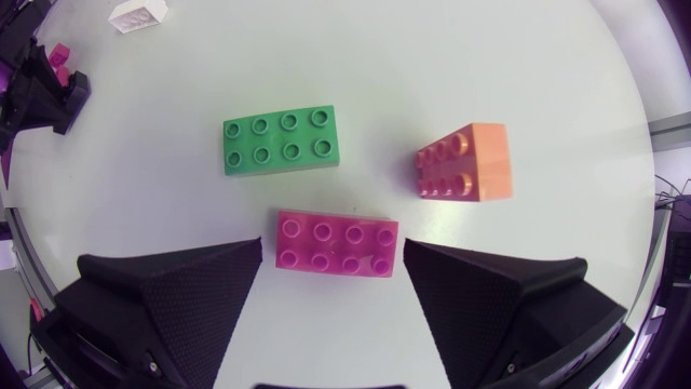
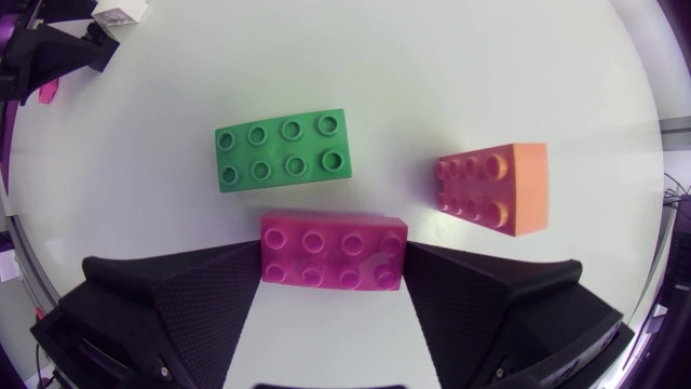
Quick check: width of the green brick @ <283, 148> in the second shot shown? 3 centimetres
